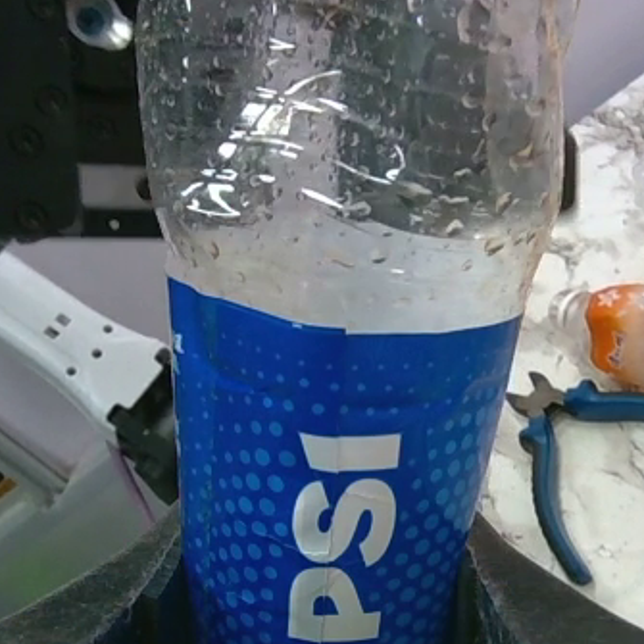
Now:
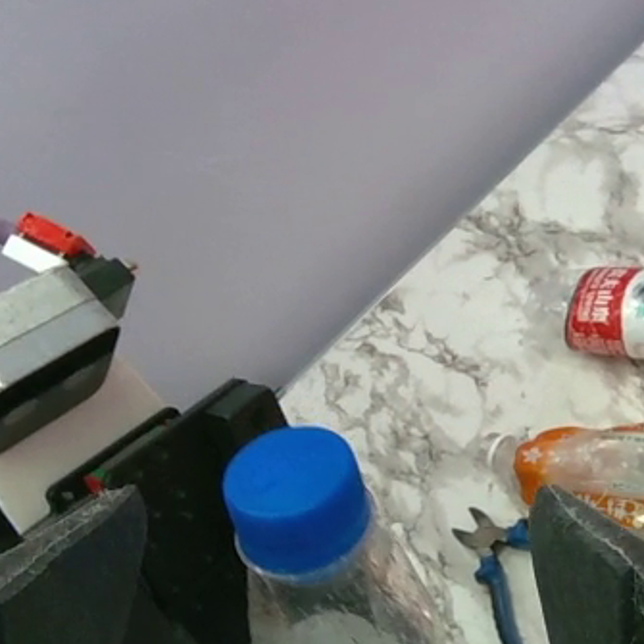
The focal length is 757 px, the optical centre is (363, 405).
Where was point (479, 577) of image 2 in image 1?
[524, 439]
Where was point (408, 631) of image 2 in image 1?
moved
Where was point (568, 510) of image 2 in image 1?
on the gripper
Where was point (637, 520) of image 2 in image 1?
out of view
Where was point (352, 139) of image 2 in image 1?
hidden
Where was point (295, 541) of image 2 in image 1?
moved
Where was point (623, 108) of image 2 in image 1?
out of view
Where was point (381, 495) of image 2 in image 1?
hidden
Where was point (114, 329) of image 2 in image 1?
moved
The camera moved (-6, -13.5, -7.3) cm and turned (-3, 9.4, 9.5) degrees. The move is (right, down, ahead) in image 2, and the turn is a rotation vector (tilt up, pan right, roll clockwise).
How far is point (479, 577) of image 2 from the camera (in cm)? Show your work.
Match in image 1: (524, 439)
Lens distortion: small
With the camera's turn undone = (524, 439) rotated by (3, -9.4, -9.5) degrees = (398, 383)
Parallax in y = 383 - 577 = -194 px
Pixels from centre = 383 - 405 = -22 px
Depth = (focal length × move down - pixels from centre × move ahead) / parallax = (757 × (-13.5) - (-22) × (-7.3)) / (-194) = (-10219.5 - 160.6) / (-194) = -10380.1 / (-194) = 53.5 cm
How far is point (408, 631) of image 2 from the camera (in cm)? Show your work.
Match in image 1: it moved, so can't triangulate
Depth ≈ 18.3 cm
